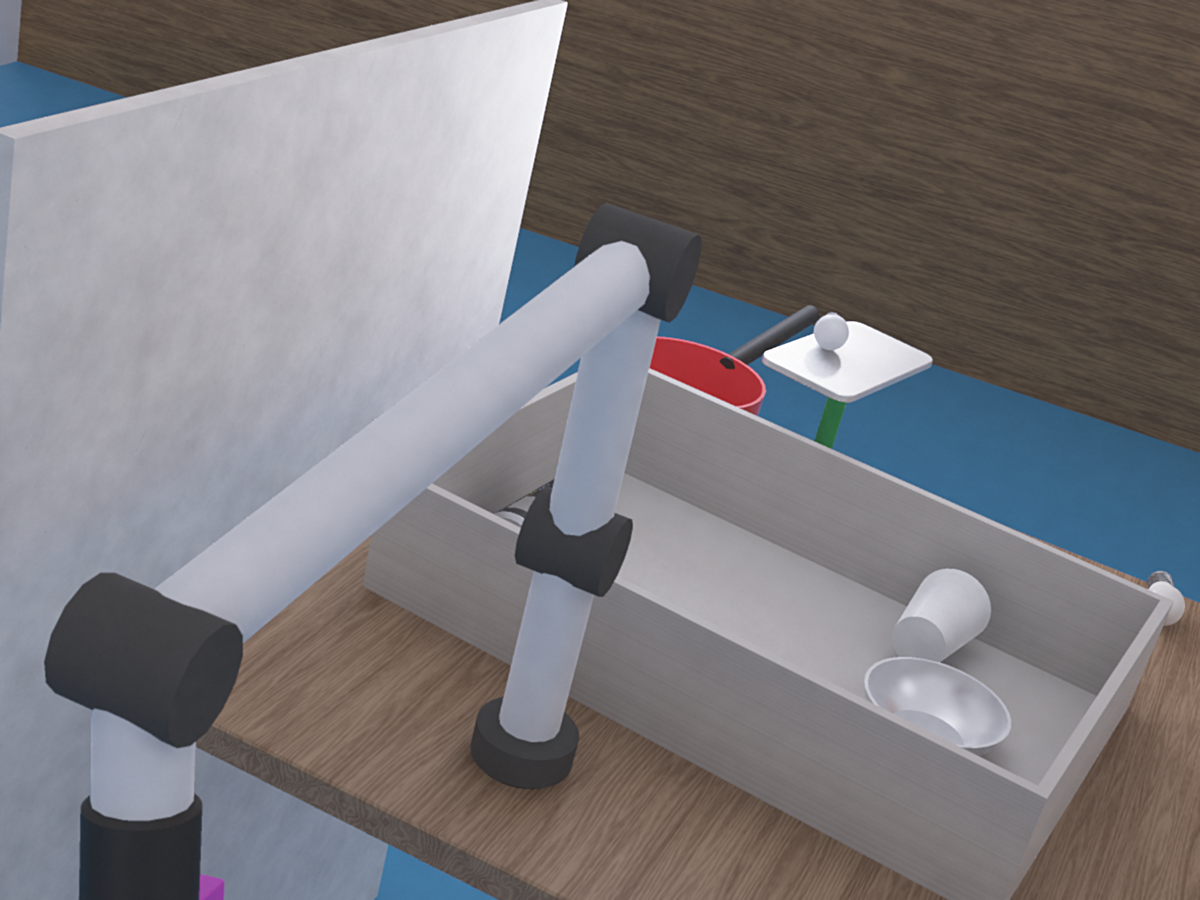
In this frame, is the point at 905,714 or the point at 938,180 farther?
the point at 938,180

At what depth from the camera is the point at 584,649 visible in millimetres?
1437

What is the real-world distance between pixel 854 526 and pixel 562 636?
516 millimetres

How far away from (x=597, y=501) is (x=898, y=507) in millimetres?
539

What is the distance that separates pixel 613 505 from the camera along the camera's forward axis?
49.35 inches

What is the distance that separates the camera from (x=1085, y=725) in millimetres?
1366

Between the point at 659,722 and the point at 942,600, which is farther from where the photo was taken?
the point at 942,600

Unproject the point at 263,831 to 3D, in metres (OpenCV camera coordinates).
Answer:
(-0.395, 0.448, 2.062)

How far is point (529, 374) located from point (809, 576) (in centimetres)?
76.2

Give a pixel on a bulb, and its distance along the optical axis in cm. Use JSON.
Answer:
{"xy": [831, 332], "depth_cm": 181.2}

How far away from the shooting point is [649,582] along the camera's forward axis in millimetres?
1650

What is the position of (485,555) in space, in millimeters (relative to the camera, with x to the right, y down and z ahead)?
(-95, 88, 1460)

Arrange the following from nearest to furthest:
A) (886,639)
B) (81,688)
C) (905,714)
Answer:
(81,688)
(905,714)
(886,639)

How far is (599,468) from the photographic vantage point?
1224 mm

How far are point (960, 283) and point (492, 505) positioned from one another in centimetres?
336.7

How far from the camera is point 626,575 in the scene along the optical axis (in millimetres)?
1652

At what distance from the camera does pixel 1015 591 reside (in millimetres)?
1657

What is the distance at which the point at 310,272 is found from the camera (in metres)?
1.658
